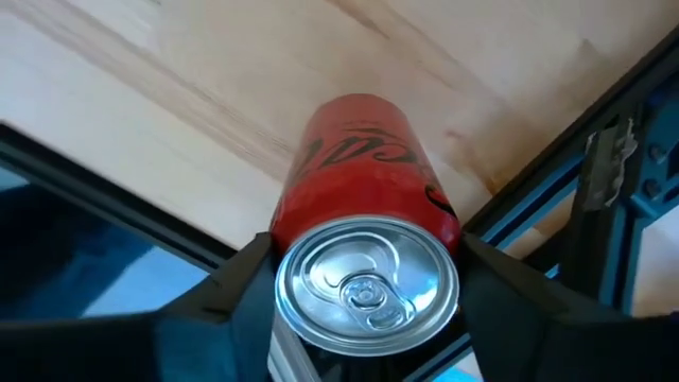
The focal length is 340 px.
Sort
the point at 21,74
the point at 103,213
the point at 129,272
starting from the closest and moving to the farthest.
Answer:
the point at 21,74, the point at 103,213, the point at 129,272

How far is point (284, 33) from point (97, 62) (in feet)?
0.358

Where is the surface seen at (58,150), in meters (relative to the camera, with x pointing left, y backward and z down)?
(0.180, -0.219, -0.026)

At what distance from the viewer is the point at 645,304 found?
240mm

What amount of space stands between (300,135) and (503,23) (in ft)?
0.398

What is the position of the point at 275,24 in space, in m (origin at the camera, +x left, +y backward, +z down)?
(0.033, -0.178, -0.086)

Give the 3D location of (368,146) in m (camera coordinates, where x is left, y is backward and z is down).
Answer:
(-0.010, -0.110, -0.014)

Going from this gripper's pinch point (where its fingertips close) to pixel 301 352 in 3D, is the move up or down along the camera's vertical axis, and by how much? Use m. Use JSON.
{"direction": "down", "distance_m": 0.092}

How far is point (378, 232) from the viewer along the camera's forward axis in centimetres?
8.9

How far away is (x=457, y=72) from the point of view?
0.183 meters

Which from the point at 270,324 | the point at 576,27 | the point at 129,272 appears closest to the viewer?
the point at 270,324

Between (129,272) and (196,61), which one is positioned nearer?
(196,61)

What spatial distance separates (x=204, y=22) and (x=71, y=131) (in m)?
0.113

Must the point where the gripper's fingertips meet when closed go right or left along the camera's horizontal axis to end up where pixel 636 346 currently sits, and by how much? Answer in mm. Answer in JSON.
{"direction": "right", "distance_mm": 29}

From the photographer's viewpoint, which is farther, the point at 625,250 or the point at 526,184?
the point at 526,184

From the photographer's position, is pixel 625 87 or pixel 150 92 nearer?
pixel 625 87

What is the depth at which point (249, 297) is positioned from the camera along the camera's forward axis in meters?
0.065

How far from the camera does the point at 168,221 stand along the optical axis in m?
0.237

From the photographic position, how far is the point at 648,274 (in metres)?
0.228

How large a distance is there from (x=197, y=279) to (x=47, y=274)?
118mm

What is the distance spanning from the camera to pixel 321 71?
0.614 feet

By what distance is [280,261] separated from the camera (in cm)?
8.3

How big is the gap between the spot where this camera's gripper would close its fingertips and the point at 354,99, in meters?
0.092

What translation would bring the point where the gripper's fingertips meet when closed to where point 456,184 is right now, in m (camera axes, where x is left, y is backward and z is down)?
(-0.062, -0.103, -0.023)

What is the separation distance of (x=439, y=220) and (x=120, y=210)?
0.225m

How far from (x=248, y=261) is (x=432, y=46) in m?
0.150

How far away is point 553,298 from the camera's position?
6.5cm
